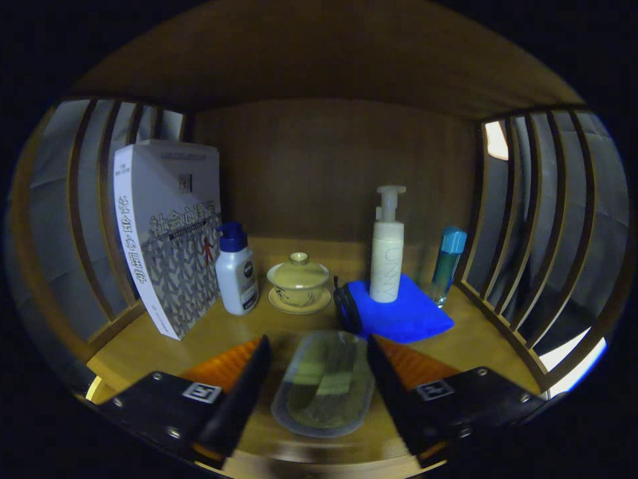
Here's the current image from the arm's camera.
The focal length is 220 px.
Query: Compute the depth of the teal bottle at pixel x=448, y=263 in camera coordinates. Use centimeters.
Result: Roughly 25.6 cm from the viewpoint.
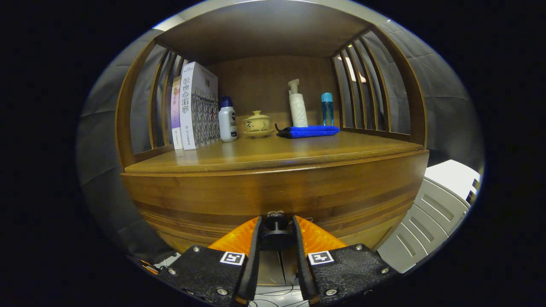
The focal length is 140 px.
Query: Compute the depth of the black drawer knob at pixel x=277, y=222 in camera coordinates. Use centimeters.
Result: Roughly 13.2 cm from the viewpoint.
